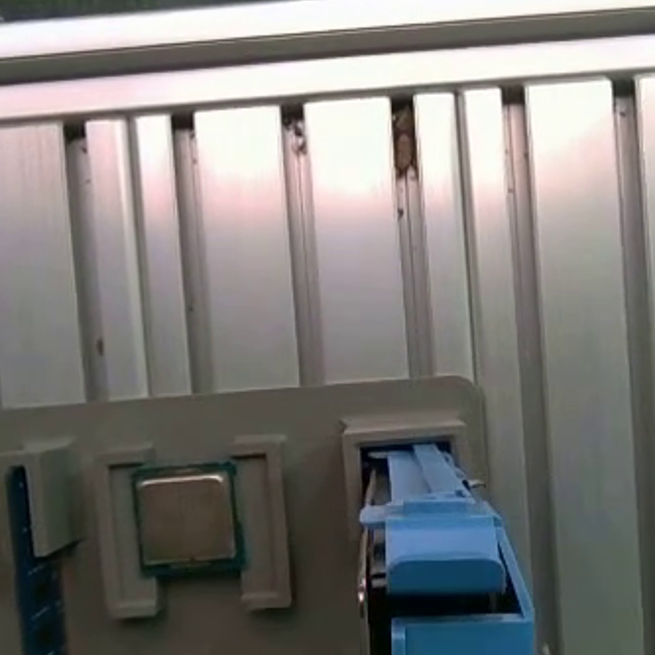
* **the square silver chip aperture needed (centimetres):** 3.5
* **distance the blue memory stick near (30, 632) to the square silver chip near (187, 516) (centimetres):** 6.4
